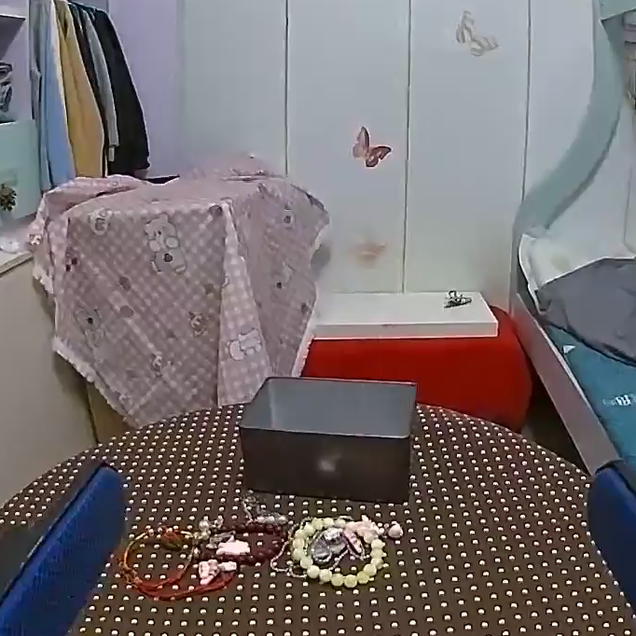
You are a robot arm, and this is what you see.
Set the gripper width for the dark grey box: how wide is it (cm)?
14.0cm

